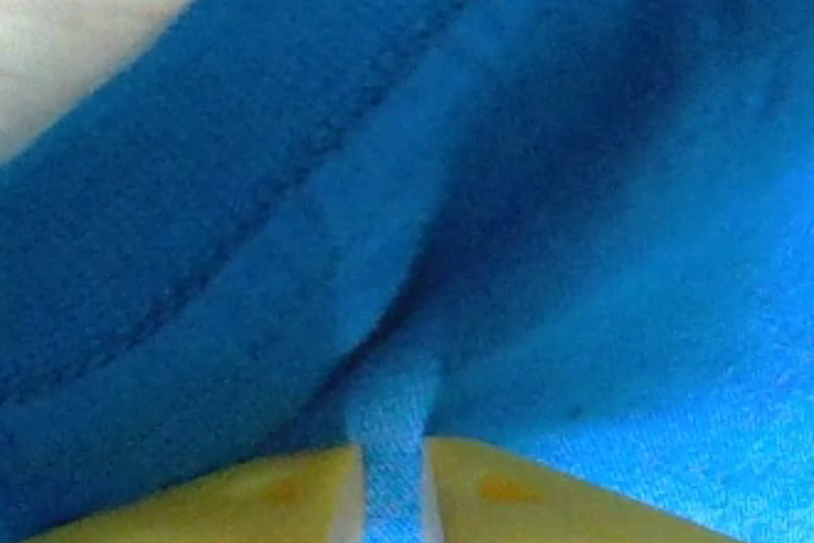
Operator: What's the depth to the blue t-shirt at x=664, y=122, in inches?
Robot: roughly 3 in
Operator: If I wanted my jaws lined up with the blue t-shirt, how far would I slide sideways, in inches?
Robot: right by 1 in
